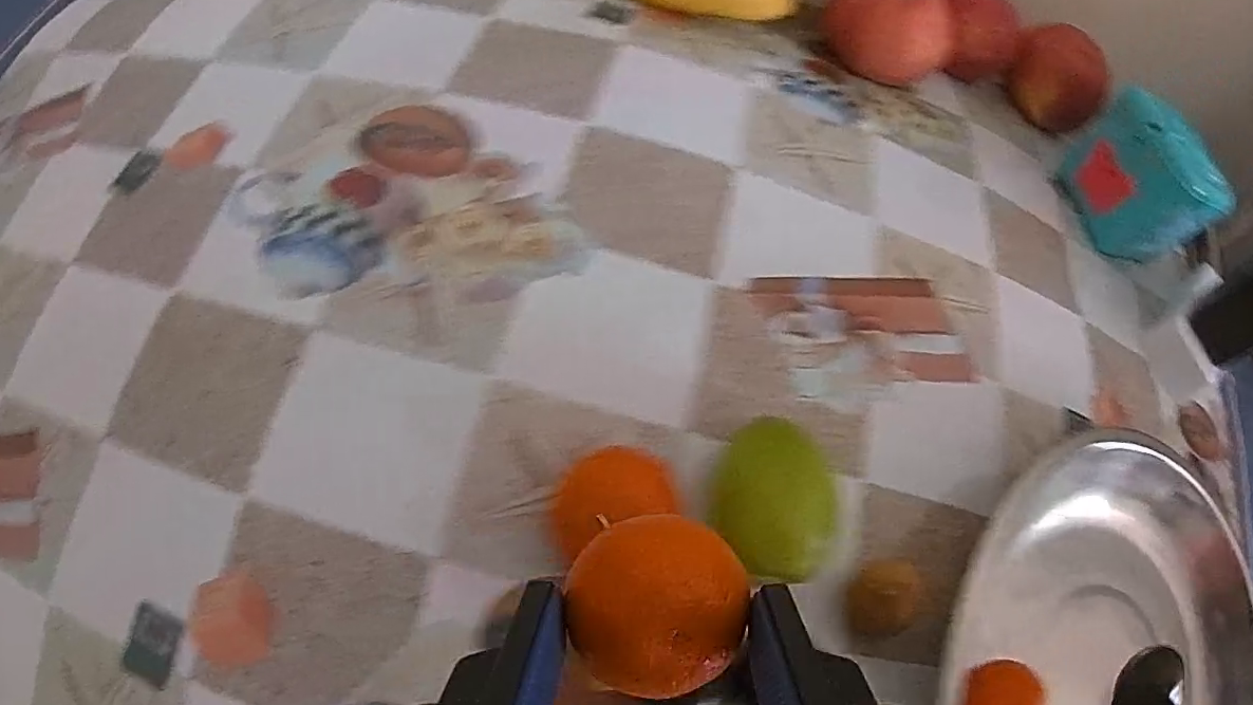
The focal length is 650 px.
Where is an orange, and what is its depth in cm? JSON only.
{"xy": [658, 592], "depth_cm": 11.4}
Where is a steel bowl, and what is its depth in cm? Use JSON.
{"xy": [1104, 554], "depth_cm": 23.7}
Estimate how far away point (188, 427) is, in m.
0.18
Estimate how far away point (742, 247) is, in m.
0.25
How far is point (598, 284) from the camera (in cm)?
23.0
